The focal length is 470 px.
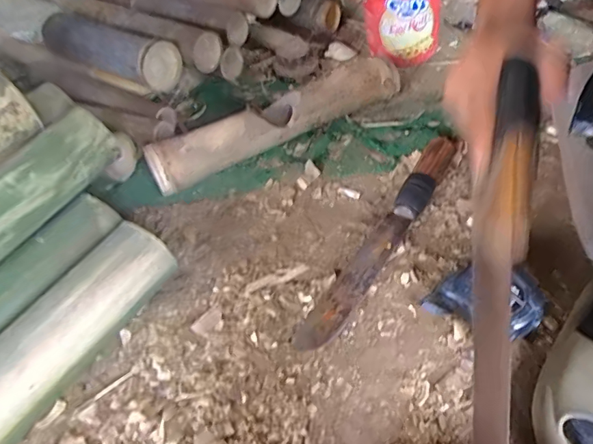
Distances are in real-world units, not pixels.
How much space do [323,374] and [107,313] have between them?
0.221 metres

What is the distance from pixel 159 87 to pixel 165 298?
0.401 meters

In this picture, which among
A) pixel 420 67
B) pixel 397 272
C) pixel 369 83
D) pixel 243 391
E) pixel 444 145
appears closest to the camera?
pixel 243 391

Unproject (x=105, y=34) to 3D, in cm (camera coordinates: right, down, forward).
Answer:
(-31.3, -31.0, 79.9)

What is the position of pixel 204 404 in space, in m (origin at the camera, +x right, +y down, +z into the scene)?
(-0.087, 0.175, 0.464)

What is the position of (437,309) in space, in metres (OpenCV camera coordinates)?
(0.147, 0.091, 0.480)

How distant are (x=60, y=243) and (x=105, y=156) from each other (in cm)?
10.8

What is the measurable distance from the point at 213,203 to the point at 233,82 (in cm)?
28.5

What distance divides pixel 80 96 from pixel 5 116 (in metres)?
0.406

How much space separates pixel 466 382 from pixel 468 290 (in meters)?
0.085

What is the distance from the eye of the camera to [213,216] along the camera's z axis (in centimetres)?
64.4

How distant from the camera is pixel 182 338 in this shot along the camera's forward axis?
51.2 cm

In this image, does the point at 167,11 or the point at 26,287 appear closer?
the point at 26,287

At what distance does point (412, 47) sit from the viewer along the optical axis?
2.655 feet

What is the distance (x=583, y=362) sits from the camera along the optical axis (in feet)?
1.263

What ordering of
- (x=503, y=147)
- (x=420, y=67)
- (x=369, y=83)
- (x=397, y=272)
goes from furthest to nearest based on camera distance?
(x=420, y=67)
(x=369, y=83)
(x=397, y=272)
(x=503, y=147)

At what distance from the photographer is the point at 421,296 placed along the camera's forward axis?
19.91 inches

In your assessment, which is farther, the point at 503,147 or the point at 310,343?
the point at 310,343

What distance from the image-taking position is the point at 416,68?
83.1cm

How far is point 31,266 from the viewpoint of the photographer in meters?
0.513

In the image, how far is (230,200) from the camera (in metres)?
0.653

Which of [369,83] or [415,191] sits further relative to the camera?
[369,83]

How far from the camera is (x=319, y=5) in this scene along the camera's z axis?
0.918 metres
